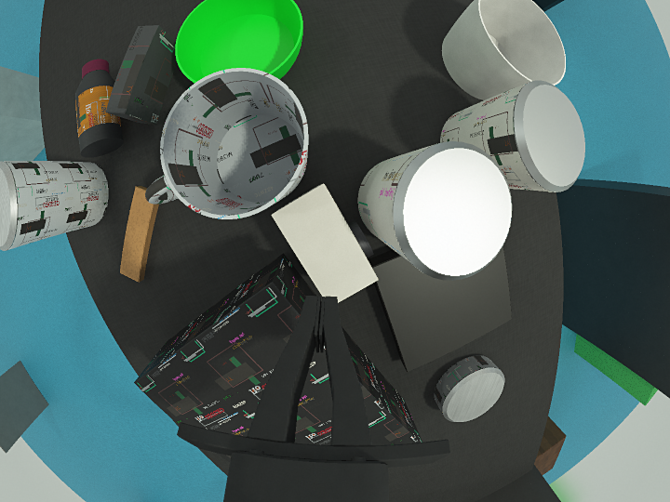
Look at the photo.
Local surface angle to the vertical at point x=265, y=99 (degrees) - 1°
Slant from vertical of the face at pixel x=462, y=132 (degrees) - 0°
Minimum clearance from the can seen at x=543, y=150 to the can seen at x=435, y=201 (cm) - 2 centimeters
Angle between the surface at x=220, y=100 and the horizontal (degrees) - 89°
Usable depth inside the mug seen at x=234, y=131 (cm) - 9 centimeters
